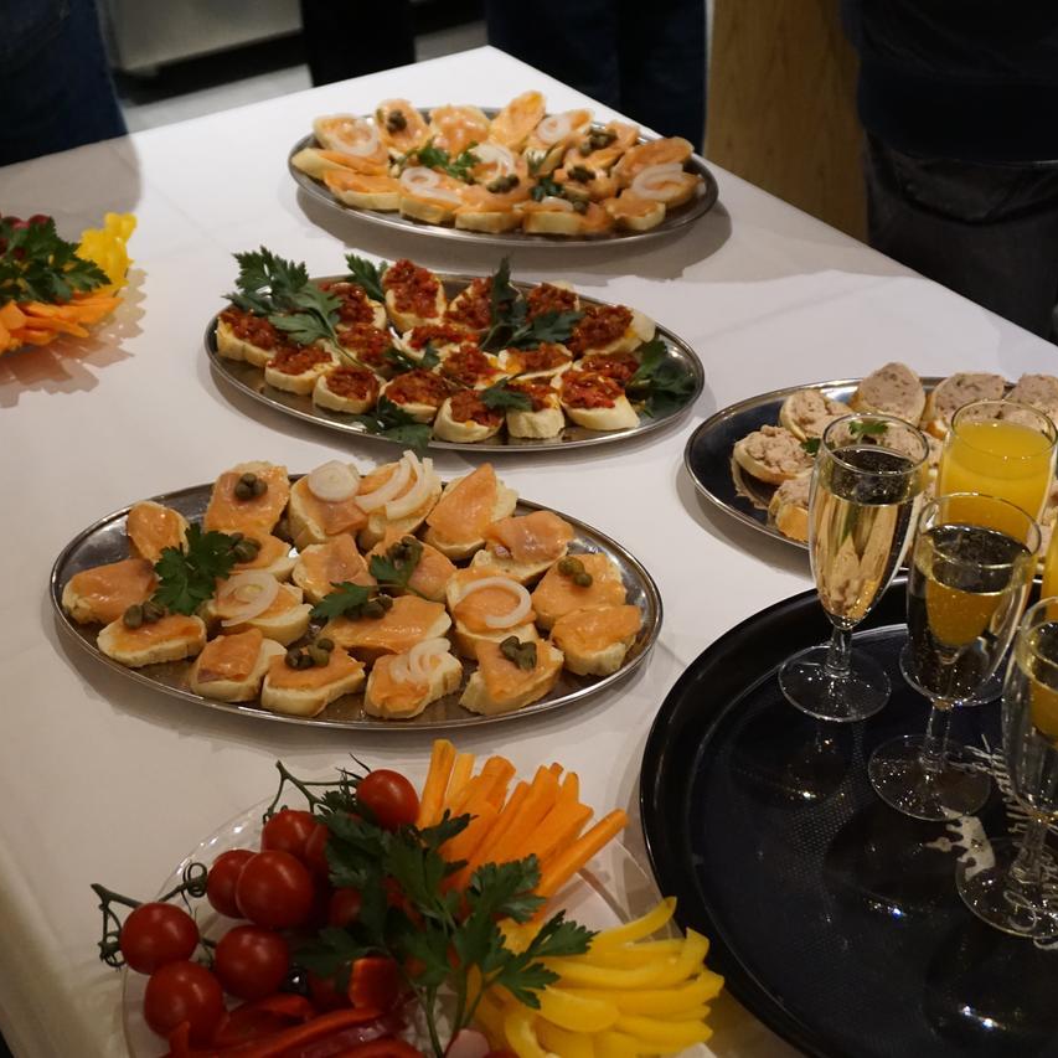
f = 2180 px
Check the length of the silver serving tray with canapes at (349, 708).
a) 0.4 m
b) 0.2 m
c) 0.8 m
a)
